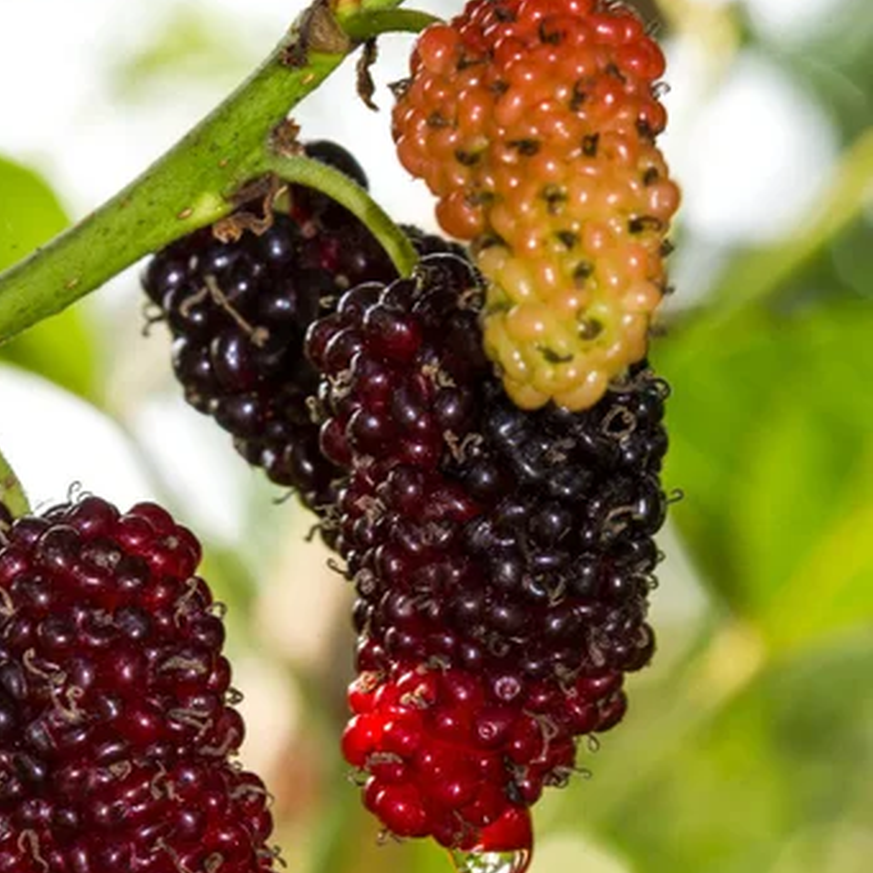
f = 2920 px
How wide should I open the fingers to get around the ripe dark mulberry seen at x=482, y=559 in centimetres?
Roughly 1.2 centimetres

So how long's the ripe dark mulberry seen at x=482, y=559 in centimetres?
Roughly 2.4 centimetres

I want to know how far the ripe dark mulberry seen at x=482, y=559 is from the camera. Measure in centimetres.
Roughly 11.6 centimetres

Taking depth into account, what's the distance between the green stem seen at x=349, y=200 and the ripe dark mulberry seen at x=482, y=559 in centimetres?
Roughly 1.5 centimetres

